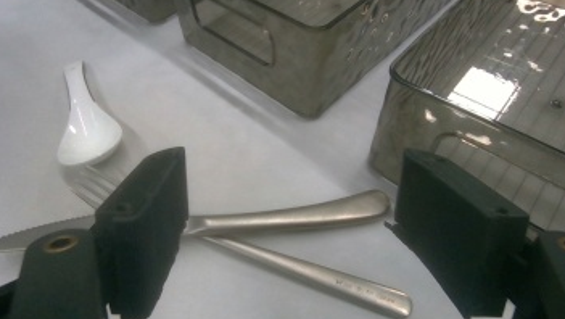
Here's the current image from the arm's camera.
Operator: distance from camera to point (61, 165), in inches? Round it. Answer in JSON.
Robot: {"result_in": 9}
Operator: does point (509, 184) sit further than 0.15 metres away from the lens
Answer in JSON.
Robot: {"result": true}
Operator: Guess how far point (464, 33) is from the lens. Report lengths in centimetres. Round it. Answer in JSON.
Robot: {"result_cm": 25}
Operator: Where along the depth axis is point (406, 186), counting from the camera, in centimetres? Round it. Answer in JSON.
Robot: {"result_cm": 10}
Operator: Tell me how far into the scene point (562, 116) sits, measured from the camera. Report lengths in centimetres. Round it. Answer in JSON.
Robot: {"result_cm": 25}
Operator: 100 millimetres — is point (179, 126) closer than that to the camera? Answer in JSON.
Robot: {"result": false}
